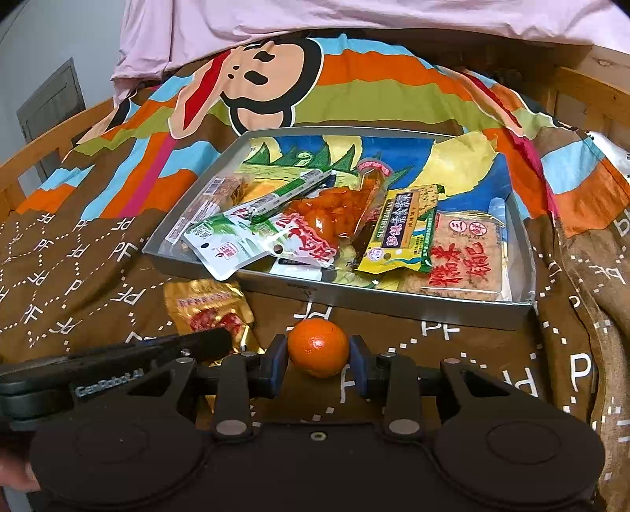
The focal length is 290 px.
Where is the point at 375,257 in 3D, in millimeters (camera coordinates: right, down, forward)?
(43, -11, 222)

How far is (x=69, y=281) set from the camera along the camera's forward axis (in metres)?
0.255

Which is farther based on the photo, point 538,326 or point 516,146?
point 516,146

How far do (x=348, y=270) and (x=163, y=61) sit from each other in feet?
2.685

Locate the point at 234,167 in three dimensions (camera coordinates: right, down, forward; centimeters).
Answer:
(-12.1, -14.9, 39.1)

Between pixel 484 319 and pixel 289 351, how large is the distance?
5.35 inches

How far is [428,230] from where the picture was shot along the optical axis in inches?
8.51

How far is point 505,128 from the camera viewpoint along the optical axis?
32.7cm

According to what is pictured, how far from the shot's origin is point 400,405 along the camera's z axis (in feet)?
0.211

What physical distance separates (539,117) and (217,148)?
499 millimetres

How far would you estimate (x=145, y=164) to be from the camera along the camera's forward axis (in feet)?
1.302

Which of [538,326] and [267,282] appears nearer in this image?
[538,326]

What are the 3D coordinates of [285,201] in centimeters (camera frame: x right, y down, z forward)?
(-3.2, -6.6, 27.0)

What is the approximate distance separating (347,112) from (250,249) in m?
0.291

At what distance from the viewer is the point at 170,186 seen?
0.339 m

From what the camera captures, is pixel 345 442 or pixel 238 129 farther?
pixel 238 129

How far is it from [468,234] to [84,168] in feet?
2.037

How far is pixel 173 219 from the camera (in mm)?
302

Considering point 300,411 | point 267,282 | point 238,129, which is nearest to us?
point 300,411

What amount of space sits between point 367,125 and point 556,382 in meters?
0.391

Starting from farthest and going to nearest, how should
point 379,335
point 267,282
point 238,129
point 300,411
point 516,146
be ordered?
point 238,129, point 516,146, point 267,282, point 379,335, point 300,411

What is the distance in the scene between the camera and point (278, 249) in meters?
0.242

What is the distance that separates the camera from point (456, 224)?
0.233 meters
